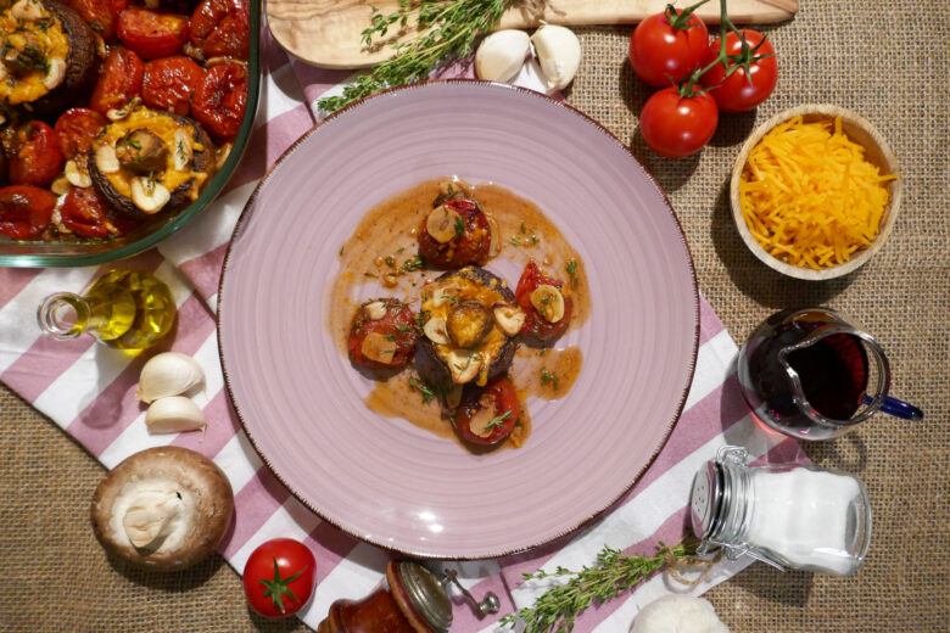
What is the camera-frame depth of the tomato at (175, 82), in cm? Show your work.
Opposite edges: (144, 65), (200, 78)
Physical span across the view ~ 3.2 cm
Span in pixels = sqrt((200 - 144)**2 + (78 - 65)**2) = 57 px
Focal length ~ 660 px
Distance = focal length * physical span / span in pixels = 660 * 3.2 / 57 = 37.1 cm
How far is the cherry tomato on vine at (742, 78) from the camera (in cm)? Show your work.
Opposite edges: (740, 29), (740, 113)
Physical span across the view ~ 4.7 cm
Span in pixels = 113 - 29 = 84 px
Distance = focal length * physical span / span in pixels = 660 * 4.7 / 84 = 36.9 cm
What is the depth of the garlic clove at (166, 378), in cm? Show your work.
Opposite edges: (136, 391), (204, 374)
Physical span across the view ~ 4.0 cm
Span in pixels = sqrt((204 - 136)**2 + (391 - 374)**2) = 70 px
Distance = focal length * physical span / span in pixels = 660 * 4.0 / 70 = 37.7 cm
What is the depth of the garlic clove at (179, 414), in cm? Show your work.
Opposite edges: (144, 421), (204, 415)
Physical span across the view ~ 3.5 cm
Span in pixels = sqrt((204 - 144)**2 + (421 - 415)**2) = 60 px
Distance = focal length * physical span / span in pixels = 660 * 3.5 / 60 = 38.5 cm
